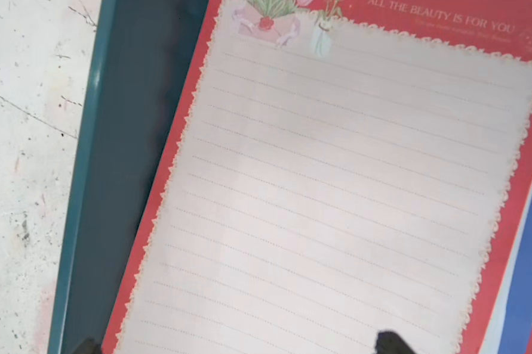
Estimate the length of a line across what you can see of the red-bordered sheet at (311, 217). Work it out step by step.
True size ≈ 17.0 cm
Endpoints: (157, 171), (501, 275)
Size in pixels = √((501 − 157)² + (275 − 171)²) = 359 px
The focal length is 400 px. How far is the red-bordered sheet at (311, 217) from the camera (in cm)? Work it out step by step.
Distance from the camera = focal length × true size ÷ size in pixels = 400 × 17.0 ÷ 359 = 18.9 cm
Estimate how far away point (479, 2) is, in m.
0.184
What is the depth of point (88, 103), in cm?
17.1
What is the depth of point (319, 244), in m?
0.202
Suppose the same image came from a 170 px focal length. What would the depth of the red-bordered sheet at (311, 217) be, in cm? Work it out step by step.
Distance from the camera = focal length × true size ÷ size in pixels = 170 × 17.0 ÷ 359 = 8.1 cm
